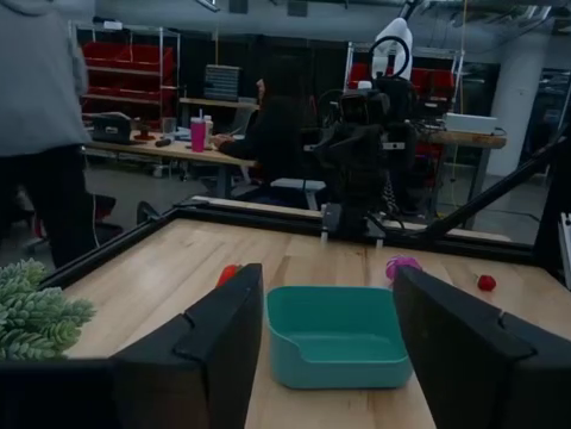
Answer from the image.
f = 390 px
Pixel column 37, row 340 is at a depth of 225 mm.
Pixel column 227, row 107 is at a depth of 4305 mm.
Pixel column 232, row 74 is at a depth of 4385 mm.
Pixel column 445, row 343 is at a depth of 77 mm.
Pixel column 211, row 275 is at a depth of 575 mm.
